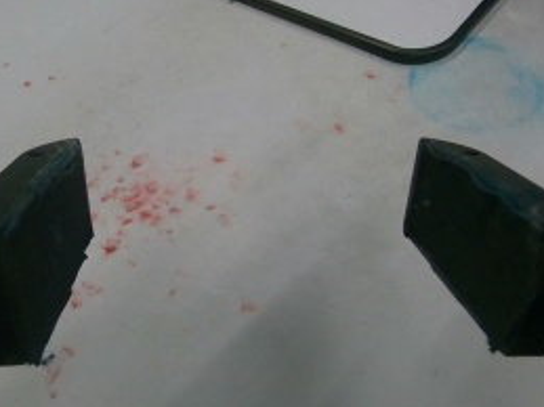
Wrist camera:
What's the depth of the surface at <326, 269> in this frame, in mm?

142 mm, roughly.

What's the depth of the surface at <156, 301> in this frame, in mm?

142 mm, roughly.

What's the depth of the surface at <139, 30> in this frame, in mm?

217 mm, roughly.

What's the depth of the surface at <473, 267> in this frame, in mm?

91 mm, roughly.

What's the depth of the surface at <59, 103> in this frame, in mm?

195 mm, roughly.

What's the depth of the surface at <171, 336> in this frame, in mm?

135 mm, roughly.

